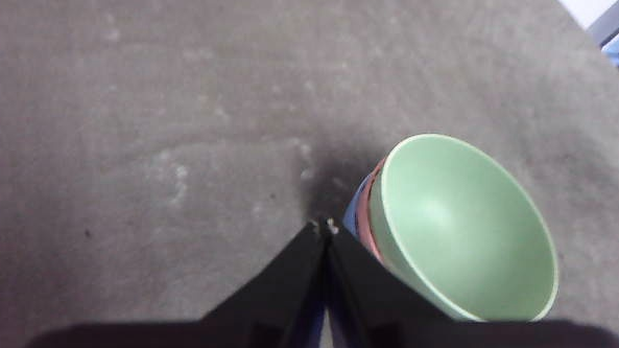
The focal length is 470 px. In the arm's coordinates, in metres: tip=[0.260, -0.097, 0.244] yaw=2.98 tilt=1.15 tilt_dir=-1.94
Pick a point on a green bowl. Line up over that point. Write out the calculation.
Green bowl: pixel (462, 234)
Where the gripper would land: below the picture
Offset right in the picture ≈ 0.214 m
Offset up in the picture ≈ 0.149 m
Picture right, in the arm's axes = (cos(yaw), sin(yaw)) = (cos(2.98), sin(2.98)) = (-0.987, 0.161)
Picture up, in the arm's axes = (-sin(yaw), cos(yaw)) = (-0.161, -0.987)
Move = offset right * picture right + offset up * picture up = 0.214 * (-0.987, 0.161) + 0.149 * (-0.161, -0.987) = (-0.235, -0.113) m
New position = tip + move = (0.260, -0.097) + (-0.235, -0.113) = (0.025, -0.210) m
Distance to move = sqrt((-0.235)^2 + (-0.113)^2) = 0.261 m
Lined up before moving (within 0.02 m)? 0.261 >= 0.02, so no
